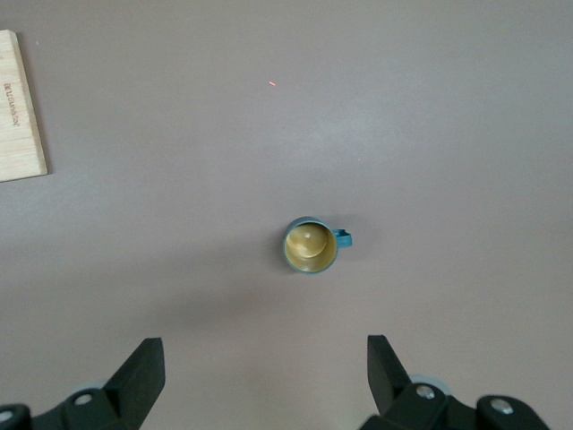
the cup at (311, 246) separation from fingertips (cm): 43.6
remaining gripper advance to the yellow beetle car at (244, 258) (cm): no yellow beetle car in this image
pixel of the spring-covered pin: not visible
